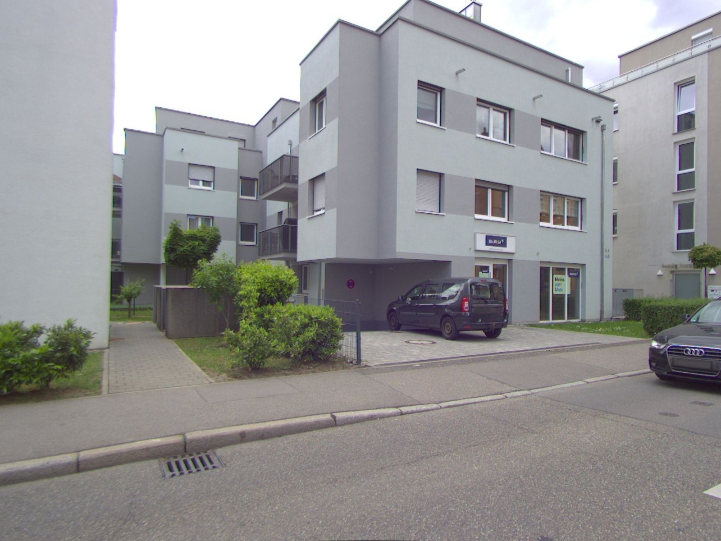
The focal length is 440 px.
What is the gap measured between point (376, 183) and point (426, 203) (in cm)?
176

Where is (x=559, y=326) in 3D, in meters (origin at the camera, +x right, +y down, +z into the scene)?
(6.63, 1.77, 14.58)

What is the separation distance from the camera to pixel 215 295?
10400 mm

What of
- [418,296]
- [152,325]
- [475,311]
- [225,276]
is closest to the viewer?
[225,276]

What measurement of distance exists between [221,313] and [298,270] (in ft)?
29.7

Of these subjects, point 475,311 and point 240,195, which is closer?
point 475,311

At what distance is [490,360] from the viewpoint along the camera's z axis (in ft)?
28.1

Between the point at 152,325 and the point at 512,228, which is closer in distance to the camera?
the point at 152,325

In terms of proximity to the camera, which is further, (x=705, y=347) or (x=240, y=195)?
(x=240, y=195)

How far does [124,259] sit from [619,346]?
23865 millimetres

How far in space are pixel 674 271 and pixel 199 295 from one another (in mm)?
21544

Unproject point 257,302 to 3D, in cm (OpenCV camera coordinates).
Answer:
(-240, 72, 1047)

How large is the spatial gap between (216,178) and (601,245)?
20.2m

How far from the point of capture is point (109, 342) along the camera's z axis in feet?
34.7

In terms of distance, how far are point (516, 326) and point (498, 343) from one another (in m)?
4.38

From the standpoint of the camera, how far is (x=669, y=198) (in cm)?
2120

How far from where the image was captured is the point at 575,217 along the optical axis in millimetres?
18683

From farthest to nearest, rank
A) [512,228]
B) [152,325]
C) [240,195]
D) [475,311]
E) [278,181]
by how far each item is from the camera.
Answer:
1. [240,195]
2. [278,181]
3. [512,228]
4. [152,325]
5. [475,311]

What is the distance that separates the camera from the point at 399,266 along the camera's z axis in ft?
57.1

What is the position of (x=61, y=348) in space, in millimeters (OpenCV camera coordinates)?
(-3870, 968, 5830)

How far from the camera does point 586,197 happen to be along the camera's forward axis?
18640 millimetres

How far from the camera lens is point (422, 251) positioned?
562 inches

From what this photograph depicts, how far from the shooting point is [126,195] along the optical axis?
24.7 meters
